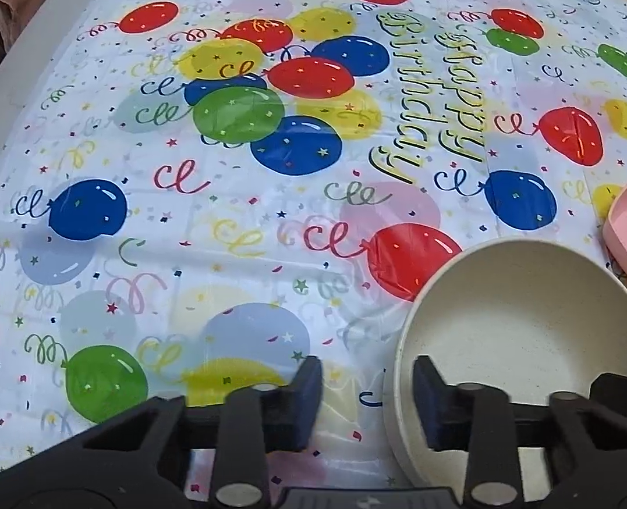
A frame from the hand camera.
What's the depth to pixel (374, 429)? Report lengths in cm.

The distance from the camera to pixel (374, 429) comes out to 17.2 centimetres.

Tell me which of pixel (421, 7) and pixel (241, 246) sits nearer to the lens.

Weighing pixel (421, 7) against pixel (241, 246) for camera distance, the nearer is pixel (241, 246).

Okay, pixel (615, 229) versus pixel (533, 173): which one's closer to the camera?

In the comparison between pixel (615, 229) and pixel (533, 173), the closer to the camera is pixel (615, 229).

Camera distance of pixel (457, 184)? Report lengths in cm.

Pixel (457, 184) has a depth from the camera of 22.3 centimetres.

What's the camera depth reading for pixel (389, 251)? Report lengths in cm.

The distance between the lens and pixel (389, 251) is 20.6 centimetres.

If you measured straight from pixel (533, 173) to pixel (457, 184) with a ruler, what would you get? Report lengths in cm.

Measured point to point, pixel (533, 173) and pixel (457, 184) are 5.1 centimetres apart.

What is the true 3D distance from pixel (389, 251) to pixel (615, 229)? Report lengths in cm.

The direct distance between pixel (389, 251) and pixel (615, 229) works out to 12.6 centimetres.

